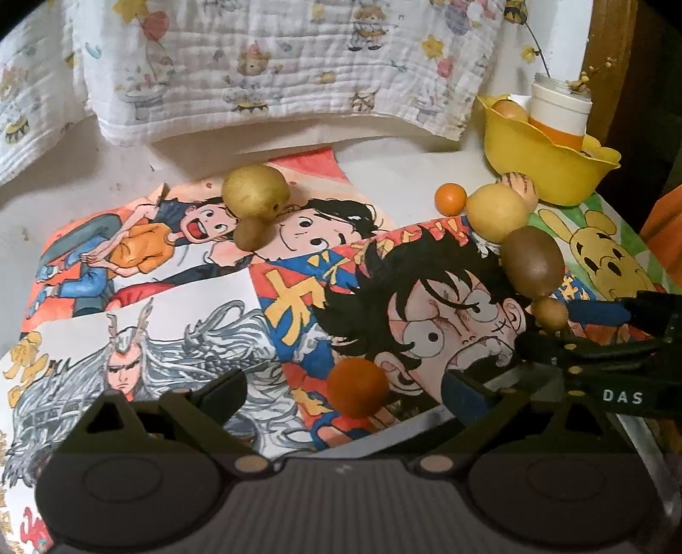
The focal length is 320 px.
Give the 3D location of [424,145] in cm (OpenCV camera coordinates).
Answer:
(11.4, -21.1, 40.2)

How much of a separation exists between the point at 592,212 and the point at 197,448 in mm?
514

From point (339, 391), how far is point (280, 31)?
0.993ft

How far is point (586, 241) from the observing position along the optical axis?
30.6 centimetres

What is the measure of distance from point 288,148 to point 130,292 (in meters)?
0.23

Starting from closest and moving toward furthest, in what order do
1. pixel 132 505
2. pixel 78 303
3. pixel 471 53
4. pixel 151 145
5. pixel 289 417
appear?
pixel 132 505
pixel 289 417
pixel 78 303
pixel 151 145
pixel 471 53

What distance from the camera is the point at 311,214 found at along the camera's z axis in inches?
11.72

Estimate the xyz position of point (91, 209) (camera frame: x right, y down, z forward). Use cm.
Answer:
(-29.1, -9.8, 26.8)

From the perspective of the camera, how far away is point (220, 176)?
0.32 metres

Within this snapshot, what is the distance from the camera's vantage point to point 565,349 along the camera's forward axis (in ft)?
0.47

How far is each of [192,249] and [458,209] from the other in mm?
257

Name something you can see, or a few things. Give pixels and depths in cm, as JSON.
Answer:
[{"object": "greenish pear", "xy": [256, 190], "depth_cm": 25.1}, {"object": "small orange fruit", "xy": [358, 388], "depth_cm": 16.0}, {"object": "small brown fruit", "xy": [252, 232], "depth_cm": 24.9}]

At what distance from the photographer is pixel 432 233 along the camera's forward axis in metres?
0.28

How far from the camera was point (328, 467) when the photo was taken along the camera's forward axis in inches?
2.22

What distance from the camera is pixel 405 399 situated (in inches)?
7.12

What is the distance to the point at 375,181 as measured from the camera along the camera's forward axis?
1.135 feet

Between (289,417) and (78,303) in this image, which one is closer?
(289,417)

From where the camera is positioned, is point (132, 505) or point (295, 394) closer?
point (132, 505)
